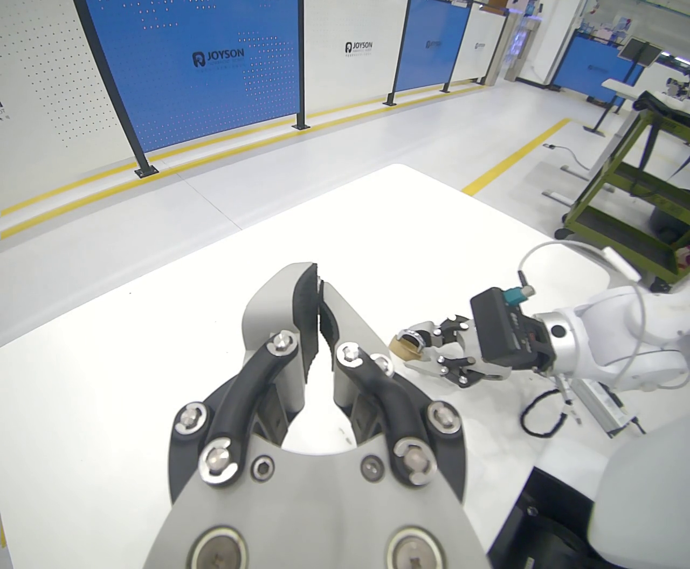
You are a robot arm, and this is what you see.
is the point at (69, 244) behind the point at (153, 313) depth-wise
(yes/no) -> Yes
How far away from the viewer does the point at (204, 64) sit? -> 1.63 meters
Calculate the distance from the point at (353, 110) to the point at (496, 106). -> 2.21 meters
